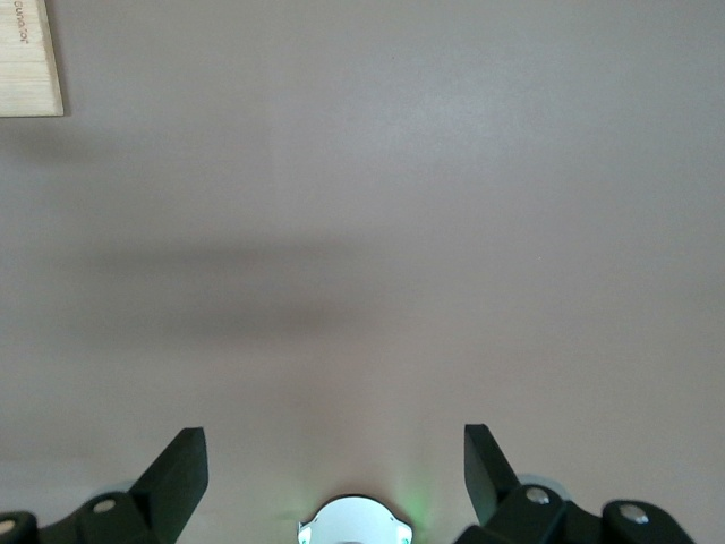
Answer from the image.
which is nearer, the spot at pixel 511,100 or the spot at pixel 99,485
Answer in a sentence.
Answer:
The nearer to the camera, of the spot at pixel 511,100 and the spot at pixel 99,485, is the spot at pixel 511,100.
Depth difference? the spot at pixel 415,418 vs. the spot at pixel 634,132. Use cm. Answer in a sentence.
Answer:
The spot at pixel 415,418 sits deeper in the scene than the spot at pixel 634,132, by 10.7 cm.
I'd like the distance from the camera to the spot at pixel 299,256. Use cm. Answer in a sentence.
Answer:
The z-distance from the camera to the spot at pixel 299,256 is 63.1 cm.
